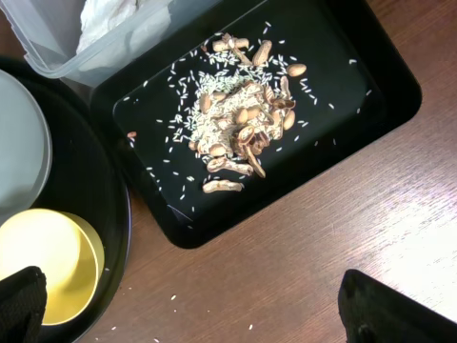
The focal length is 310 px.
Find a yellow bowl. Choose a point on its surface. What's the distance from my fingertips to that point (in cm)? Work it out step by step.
Where the fingertips would meet: pixel (190, 284), depth ≈ 9.5 cm
Yellow bowl: pixel (46, 238), depth ≈ 35.4 cm
Forward = object depth - fingertip depth = 35.4 - 9.5 = 25.9 cm
Right of the fingertips ≈ -16.6 cm
Down from the fingertips ≈ 4.3 cm
Straight-line distance = √(forward² + right² + down²) = √(25.9² + (-16.6)² + 4.3²) = 31.1 cm
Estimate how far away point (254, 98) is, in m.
0.318
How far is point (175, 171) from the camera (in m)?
0.337
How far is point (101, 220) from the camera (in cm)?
34.7
